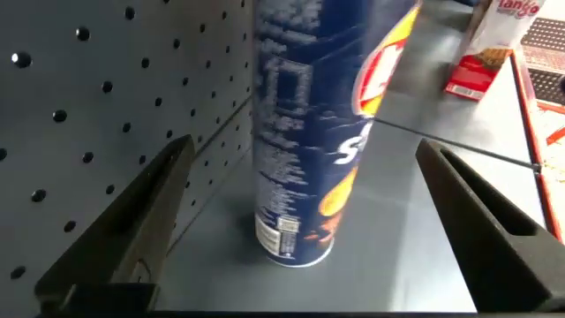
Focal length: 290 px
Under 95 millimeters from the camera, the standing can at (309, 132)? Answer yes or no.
no

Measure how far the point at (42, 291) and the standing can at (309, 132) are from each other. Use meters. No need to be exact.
Straight line: 0.10 meters.

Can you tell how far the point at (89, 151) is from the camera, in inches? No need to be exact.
The depth is 5 inches.

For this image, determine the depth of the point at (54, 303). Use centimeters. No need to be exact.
I'd estimate 6 centimeters.

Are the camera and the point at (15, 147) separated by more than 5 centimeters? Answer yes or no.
yes

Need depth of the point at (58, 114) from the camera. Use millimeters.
Depth: 118 millimeters.

